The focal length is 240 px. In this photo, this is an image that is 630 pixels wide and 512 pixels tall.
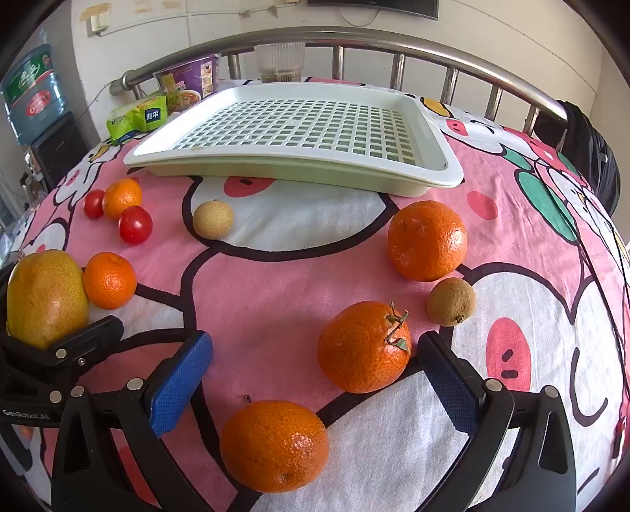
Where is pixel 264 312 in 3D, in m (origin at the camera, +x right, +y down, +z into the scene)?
(-0.025, 0.026, 0.121)

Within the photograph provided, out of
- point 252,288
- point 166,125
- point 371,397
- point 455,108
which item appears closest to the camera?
point 371,397

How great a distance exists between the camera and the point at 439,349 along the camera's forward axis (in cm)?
8.5

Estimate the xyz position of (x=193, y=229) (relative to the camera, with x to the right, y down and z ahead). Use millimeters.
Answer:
(-85, -24, 157)

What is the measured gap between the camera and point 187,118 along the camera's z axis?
0.24 meters

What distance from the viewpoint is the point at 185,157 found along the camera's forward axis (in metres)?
0.16

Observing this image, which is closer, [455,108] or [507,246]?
[507,246]

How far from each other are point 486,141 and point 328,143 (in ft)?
0.95

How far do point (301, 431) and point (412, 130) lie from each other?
0.29 m

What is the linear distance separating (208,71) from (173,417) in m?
0.47

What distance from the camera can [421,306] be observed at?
0.12 meters

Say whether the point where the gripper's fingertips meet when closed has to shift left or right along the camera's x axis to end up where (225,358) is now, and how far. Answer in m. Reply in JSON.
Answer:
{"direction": "left", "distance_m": 0.044}

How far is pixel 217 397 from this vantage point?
9.4 centimetres

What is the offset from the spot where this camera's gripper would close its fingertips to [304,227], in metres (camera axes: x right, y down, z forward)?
(-0.006, -0.060, 0.028)

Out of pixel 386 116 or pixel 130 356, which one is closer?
pixel 130 356

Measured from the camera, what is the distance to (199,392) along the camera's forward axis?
0.311 feet

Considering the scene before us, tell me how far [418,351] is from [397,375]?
26mm

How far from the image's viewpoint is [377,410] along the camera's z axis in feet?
0.30

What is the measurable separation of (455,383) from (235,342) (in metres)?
0.10

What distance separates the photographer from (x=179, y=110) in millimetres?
325

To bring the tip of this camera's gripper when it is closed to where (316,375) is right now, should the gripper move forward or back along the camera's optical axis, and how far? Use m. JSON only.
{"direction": "back", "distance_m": 0.027}

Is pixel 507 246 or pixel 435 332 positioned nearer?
pixel 435 332

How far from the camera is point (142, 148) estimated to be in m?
0.19

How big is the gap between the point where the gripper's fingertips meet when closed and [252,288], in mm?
41

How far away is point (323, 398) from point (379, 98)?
367mm

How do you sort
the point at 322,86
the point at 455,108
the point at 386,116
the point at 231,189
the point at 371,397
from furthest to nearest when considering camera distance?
the point at 455,108, the point at 322,86, the point at 386,116, the point at 231,189, the point at 371,397

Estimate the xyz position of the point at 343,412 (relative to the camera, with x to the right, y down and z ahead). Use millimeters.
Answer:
(13, 66, 92)
